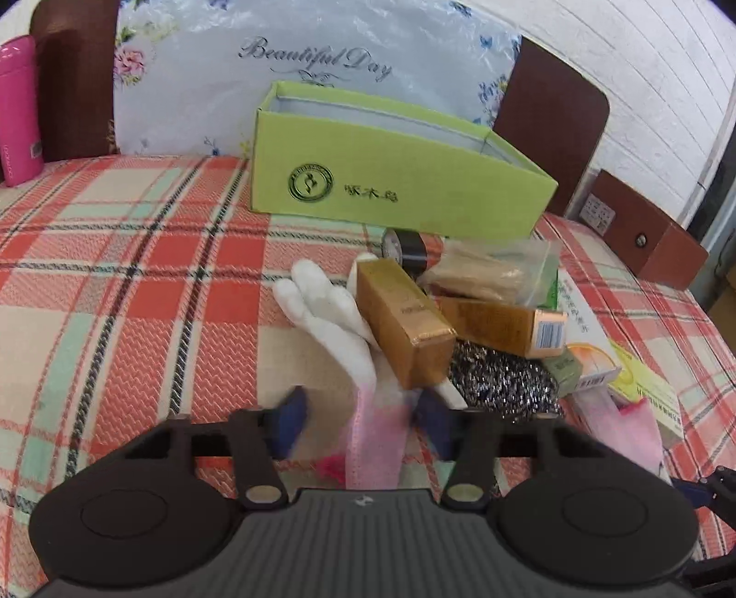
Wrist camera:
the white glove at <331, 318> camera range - 0.170 m
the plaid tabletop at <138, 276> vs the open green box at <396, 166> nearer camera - the plaid tabletop
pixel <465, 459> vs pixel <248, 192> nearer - pixel <465, 459>
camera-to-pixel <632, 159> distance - 0.467 m
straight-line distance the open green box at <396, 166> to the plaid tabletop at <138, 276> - 0.207 m
